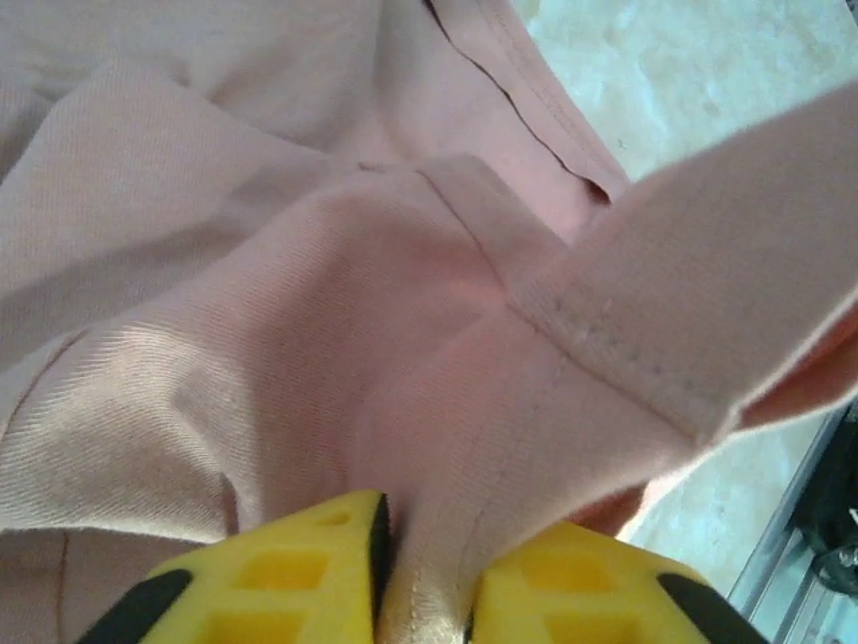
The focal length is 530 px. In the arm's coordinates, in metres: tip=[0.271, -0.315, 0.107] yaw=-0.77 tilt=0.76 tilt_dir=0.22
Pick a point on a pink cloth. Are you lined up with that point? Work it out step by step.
Pink cloth: pixel (329, 251)
Where the gripper would land if it went straight down: (297, 470)
Gap right in the image ≈ -0.018 m (measured parallel to the ground, though from here the point appears right of the landing spot)
Gap up in the image ≈ 0.048 m
Image right, in the arm's axes = (cos(yaw), sin(yaw)) = (cos(-0.77), sin(-0.77)) = (0.718, -0.696)
Image up, in the arm's axes = (-sin(yaw), cos(yaw)) = (0.696, 0.718)
Move = gap right × image right + gap up × image up = -0.018 × (0.718, -0.696) + 0.048 × (0.696, 0.718) = (0.020, 0.047) m
Target = tip + move = (0.271, -0.315) + (0.020, 0.047) = (0.291, -0.268) m
Length of the move = √(0.020² + 0.047²) = 0.051 m
Lined up (within 0.02 m)? 0.051 ≥ 0.02, so no
